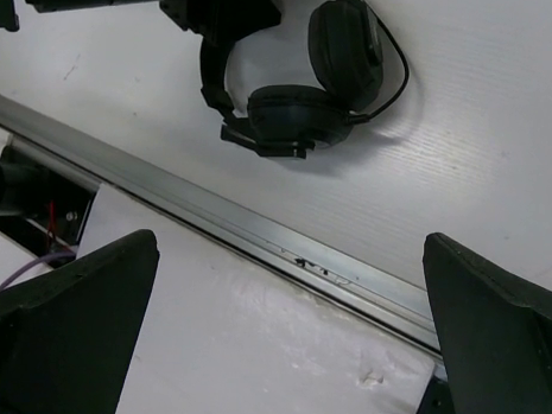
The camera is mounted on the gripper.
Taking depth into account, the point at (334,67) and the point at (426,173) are 11 centimetres apart.
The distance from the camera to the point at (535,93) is 32 centimetres.
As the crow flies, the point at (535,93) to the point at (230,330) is 33 centimetres.
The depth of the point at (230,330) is 44 centimetres.
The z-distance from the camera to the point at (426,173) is 36 centimetres.
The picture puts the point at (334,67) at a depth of 33 centimetres.
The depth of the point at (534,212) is 32 centimetres.
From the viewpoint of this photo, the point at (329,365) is 39 centimetres away.
